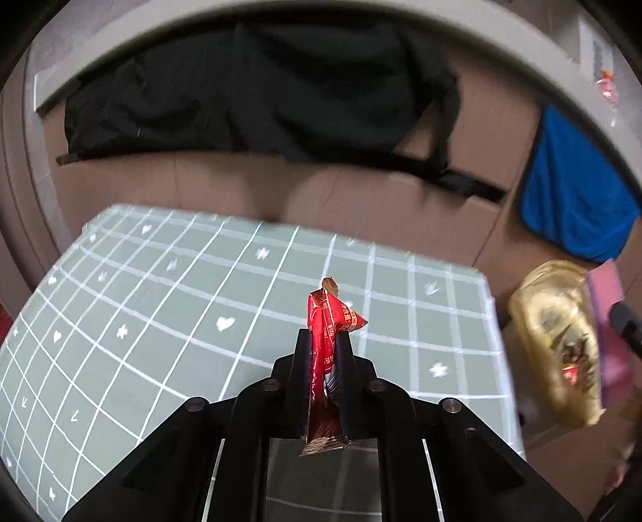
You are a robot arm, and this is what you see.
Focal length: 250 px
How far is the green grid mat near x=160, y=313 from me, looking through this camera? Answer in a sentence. The distance between the lens and the green grid mat near x=160, y=313 is 19.1 centimetres.
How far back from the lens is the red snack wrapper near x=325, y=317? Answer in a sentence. Relative to the camera, the red snack wrapper near x=325, y=317 sits at a depth of 12.3 centimetres.
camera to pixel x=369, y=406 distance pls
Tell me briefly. In camera coordinates, pixel x=369, y=406 has a depth of 7.3 centimetres.
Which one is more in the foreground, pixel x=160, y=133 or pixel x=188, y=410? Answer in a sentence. Between pixel x=160, y=133 and pixel x=188, y=410, the one closer to the camera is pixel x=188, y=410.
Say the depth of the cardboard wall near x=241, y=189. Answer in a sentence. Seen from the camera, the cardboard wall near x=241, y=189 lies at a depth of 29.0 centimetres.
